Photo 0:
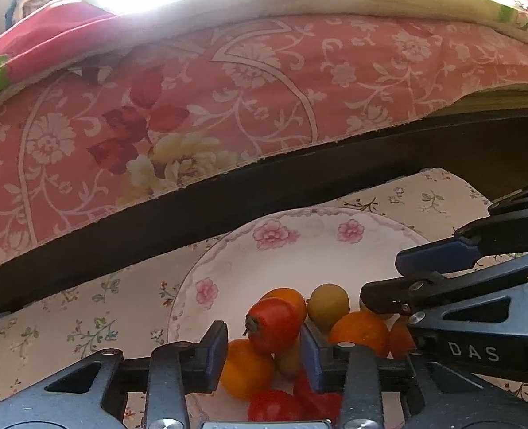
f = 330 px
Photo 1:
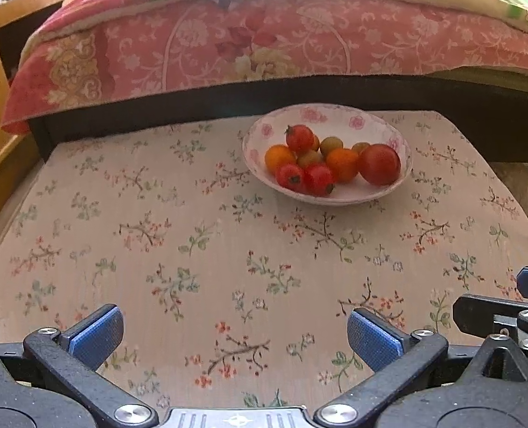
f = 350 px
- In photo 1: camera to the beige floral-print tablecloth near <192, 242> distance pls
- 309 mm
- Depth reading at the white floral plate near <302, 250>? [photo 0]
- 240 mm
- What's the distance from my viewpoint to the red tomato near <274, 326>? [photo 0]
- 153 mm
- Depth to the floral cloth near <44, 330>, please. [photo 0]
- 218 mm
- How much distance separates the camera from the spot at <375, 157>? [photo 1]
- 316 mm
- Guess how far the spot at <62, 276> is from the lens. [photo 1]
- 277 mm
